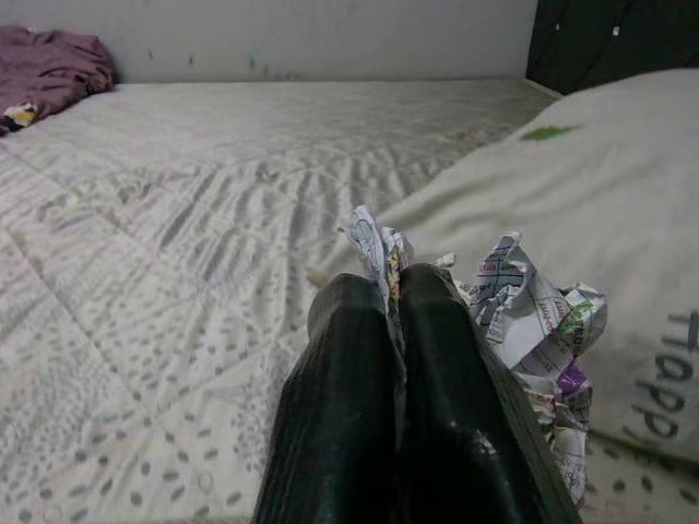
Give an estimate of the distance between the crumpled paper located at (x=530, y=329) and the surface at (x=332, y=262). I need it in cm. A rough figure will do. Leave out the unit.
23

Estimate the true distance between the surface at (x=245, y=151) and the surface at (x=98, y=121). I need it in cm. A rough figure will do. Leave out the unit.
42

What is the distance between the camera and the surface at (x=98, y=121) in cm? A rough figure will do. Leave out the unit.
96

distance camera the surface at (x=169, y=206)
I need it in cm. A rough figure will do. Leave out the unit.
58

